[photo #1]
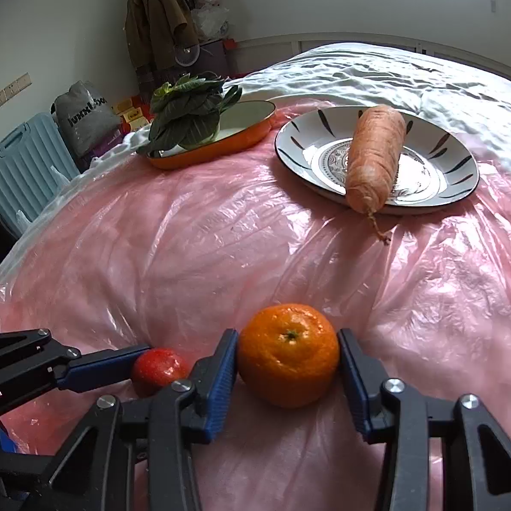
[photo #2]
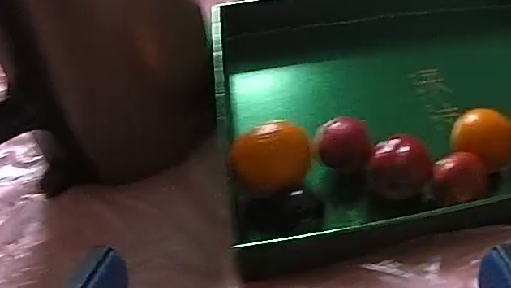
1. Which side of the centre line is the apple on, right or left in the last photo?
Right
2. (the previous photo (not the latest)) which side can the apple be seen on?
Left
